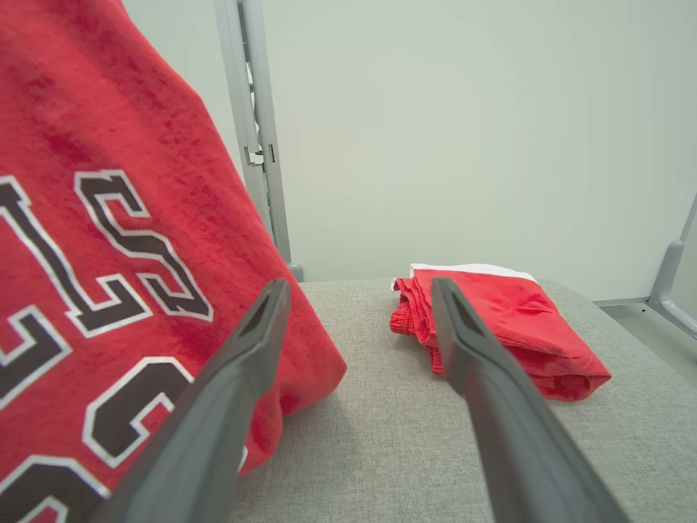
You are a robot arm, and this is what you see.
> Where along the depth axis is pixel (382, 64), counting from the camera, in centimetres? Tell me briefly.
I'd estimate 63.1 cm.
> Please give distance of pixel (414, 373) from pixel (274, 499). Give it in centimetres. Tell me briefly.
Looks like 14.1 cm.
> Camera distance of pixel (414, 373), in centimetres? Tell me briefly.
Roughly 29.7 cm from the viewpoint.
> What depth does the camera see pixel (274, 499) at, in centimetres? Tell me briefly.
Roughly 20.9 cm from the viewpoint.
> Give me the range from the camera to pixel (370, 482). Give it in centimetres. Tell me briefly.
Roughly 21.7 cm.
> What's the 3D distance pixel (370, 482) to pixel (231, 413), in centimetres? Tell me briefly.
~18.8 cm
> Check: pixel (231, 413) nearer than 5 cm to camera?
No.
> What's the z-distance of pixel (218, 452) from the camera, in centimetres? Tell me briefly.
Looks like 6.1 cm.
